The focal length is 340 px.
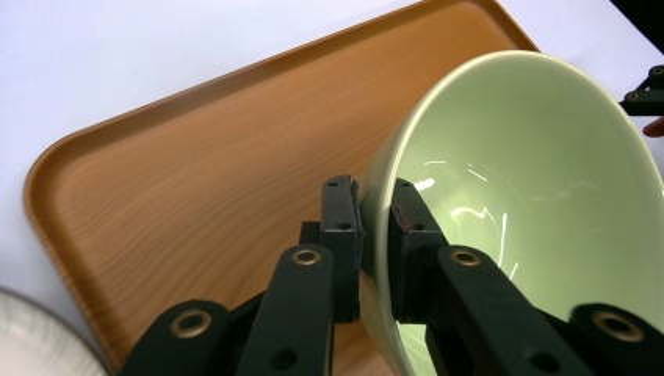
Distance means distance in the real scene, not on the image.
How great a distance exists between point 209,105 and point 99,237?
94mm

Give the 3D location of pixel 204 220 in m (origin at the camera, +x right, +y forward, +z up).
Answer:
(-0.069, 0.183, -0.017)

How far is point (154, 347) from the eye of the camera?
0.168 feet

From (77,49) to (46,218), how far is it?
10.4 centimetres

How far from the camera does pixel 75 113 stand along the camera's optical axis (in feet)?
0.604

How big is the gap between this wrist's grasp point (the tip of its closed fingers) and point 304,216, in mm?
91

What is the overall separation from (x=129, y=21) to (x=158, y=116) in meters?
0.075

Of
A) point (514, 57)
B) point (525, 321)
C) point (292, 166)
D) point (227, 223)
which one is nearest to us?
point (525, 321)

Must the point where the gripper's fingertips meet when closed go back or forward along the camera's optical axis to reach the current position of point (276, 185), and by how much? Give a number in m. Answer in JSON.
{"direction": "forward", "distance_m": 0.088}

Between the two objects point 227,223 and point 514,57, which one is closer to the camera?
point 514,57

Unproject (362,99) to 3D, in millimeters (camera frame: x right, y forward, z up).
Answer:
(21, 242, 63)

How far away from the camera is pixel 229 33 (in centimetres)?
23.2

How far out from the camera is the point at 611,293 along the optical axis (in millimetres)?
112

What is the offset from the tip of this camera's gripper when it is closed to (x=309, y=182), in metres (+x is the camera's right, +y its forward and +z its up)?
(-0.024, 0.095, 0.011)

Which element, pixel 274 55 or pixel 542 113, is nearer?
pixel 542 113

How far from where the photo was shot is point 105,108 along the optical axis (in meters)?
0.190

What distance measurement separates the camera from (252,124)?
0.211 metres

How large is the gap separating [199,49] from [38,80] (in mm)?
89

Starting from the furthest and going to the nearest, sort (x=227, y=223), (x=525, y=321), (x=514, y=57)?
(x=227, y=223) > (x=514, y=57) > (x=525, y=321)

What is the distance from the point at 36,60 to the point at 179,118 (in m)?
0.081

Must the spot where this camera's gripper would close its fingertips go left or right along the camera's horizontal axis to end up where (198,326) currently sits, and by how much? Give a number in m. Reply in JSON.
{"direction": "left", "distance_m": 0.032}

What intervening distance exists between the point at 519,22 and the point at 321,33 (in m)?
0.211

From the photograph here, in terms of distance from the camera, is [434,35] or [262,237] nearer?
[262,237]

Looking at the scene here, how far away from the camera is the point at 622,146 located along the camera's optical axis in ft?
0.338

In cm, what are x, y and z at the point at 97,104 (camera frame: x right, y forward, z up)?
(-13.2, 18.9, 4.7)

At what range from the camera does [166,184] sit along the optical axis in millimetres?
184

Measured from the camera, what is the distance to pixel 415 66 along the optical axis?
268 mm
